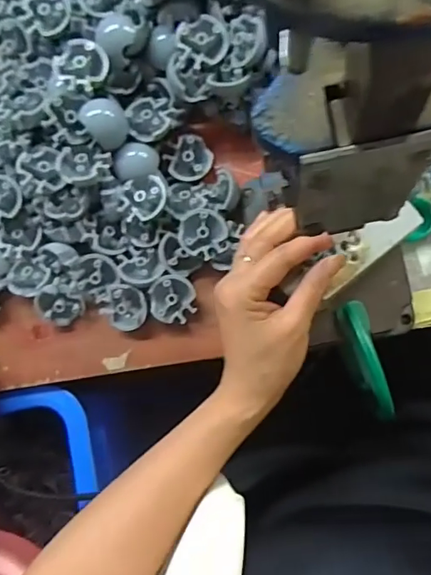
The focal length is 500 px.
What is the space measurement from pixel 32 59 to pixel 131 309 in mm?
223

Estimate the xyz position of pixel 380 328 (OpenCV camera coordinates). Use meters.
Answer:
(0.123, 0.030, 0.359)

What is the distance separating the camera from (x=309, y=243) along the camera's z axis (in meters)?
0.319

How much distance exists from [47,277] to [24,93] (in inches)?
5.80

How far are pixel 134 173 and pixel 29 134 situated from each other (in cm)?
8.8

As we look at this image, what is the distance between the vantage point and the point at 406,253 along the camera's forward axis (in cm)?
39.0

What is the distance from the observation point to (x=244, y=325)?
0.317 metres

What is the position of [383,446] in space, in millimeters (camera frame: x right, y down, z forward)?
(156, 148, 444)

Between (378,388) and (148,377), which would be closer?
(378,388)

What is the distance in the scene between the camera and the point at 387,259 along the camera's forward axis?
1.185 feet

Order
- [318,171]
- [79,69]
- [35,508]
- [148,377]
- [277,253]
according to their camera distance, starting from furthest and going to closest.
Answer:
[35,508], [148,377], [79,69], [277,253], [318,171]

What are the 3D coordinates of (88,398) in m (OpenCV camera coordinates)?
(-0.114, 0.101, 0.457)

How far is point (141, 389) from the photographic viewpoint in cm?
46.2

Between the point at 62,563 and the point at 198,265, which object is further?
the point at 198,265

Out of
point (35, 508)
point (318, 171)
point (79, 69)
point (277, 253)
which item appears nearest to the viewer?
point (318, 171)

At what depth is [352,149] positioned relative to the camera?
17.5 centimetres

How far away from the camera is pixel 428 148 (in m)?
0.178

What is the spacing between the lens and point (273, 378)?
0.321 m

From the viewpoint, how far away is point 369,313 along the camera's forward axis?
0.358 meters

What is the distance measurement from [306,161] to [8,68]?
341 millimetres

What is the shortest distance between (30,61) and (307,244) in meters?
0.286

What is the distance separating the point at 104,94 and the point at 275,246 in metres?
0.192
